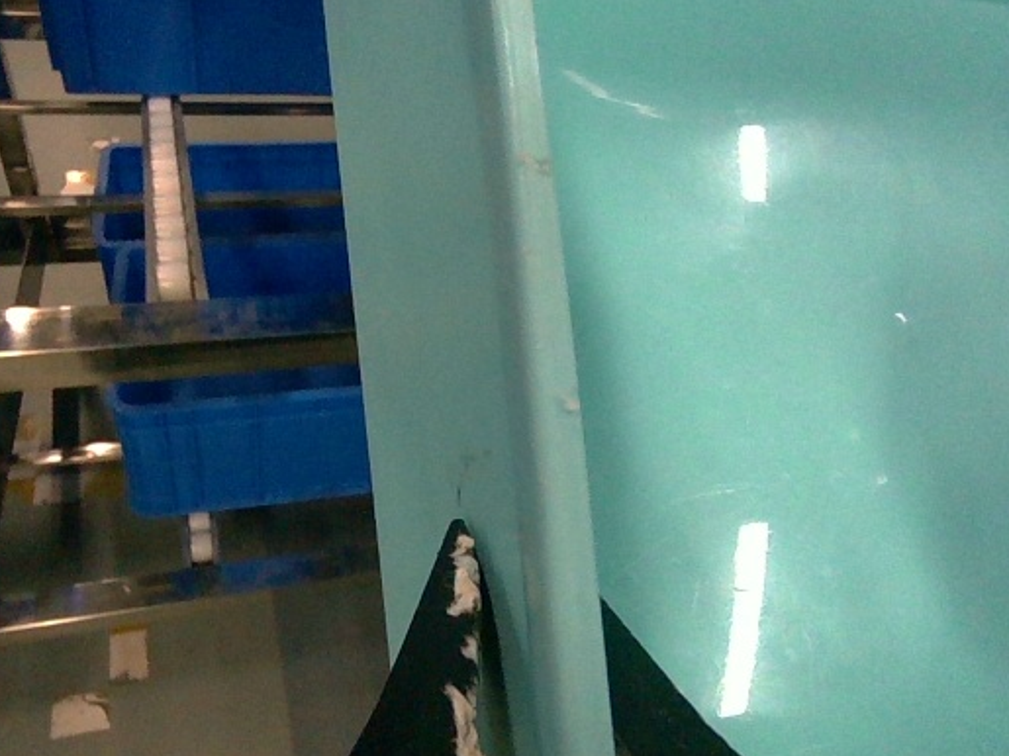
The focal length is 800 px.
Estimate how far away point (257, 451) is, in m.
0.802
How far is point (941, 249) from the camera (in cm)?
22.3
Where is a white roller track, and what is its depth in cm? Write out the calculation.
Location: (169, 200)
Opposite edges: (143, 199), (192, 197)
Size in pixels = sqrt((192 - 143)^2 + (199 - 197)^2) = 49 px
Physical size: about 3.8 cm
Distance = focal length * physical size / size in pixels = 800 * 3.8 / 49 = 62.0 cm
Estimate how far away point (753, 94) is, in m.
0.205
